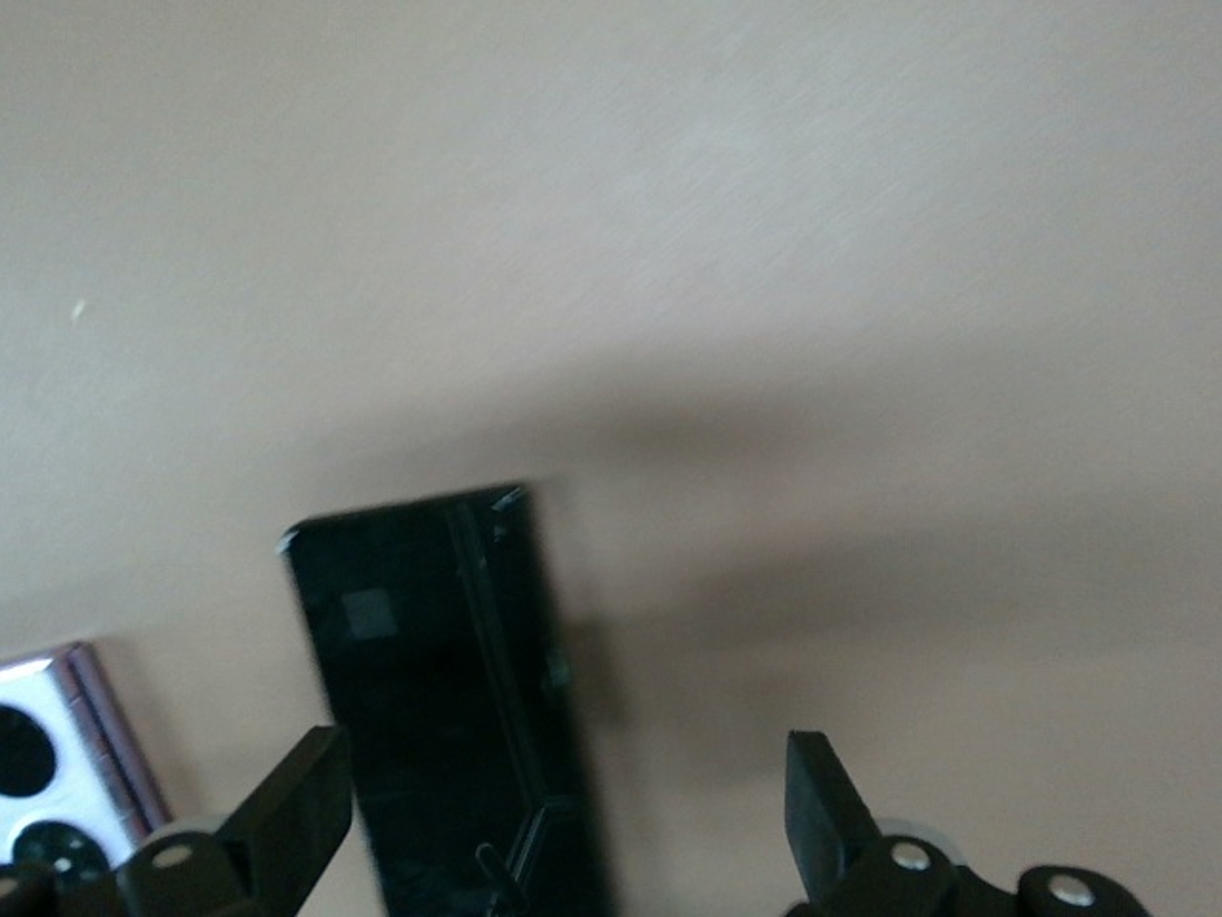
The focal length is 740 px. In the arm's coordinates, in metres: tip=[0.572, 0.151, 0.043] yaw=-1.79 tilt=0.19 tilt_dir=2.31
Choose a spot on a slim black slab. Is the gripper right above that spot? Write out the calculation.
Slim black slab: at (451, 698)
Where the gripper would land: (599, 641)
Offset right in the image ≈ -0.041 m
Offset up in the image ≈ -0.013 m
Image right, in the arm's axes = (cos(yaw), sin(yaw)) = (cos(-1.79), sin(-1.79)) = (-0.217, -0.976)
Image up, in the arm's axes = (-sin(yaw), cos(yaw)) = (0.976, -0.217)
Move = offset right × image right + offset up × image up = -0.041 × (-0.217, -0.976) + (-0.013) × (0.976, -0.217) = (-0.004, 0.043) m
New position = tip + move = (0.572, 0.151) + (-0.004, 0.043) = (0.568, 0.194) m
Length of the move = √((-0.004)² + 0.043²) = 0.043 m
Lined up (within 0.02 m)? 0.043 ≥ 0.02, so no
